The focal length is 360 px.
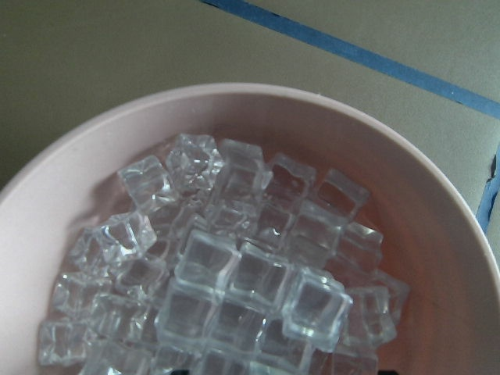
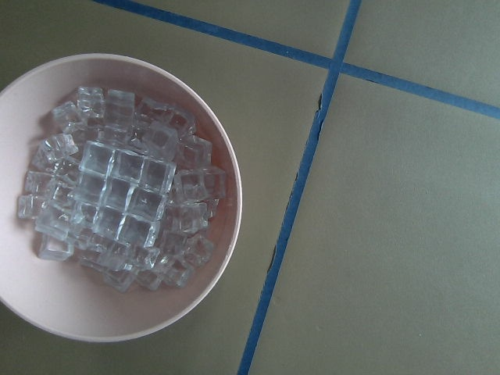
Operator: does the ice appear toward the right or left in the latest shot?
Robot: left
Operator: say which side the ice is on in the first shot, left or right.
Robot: left
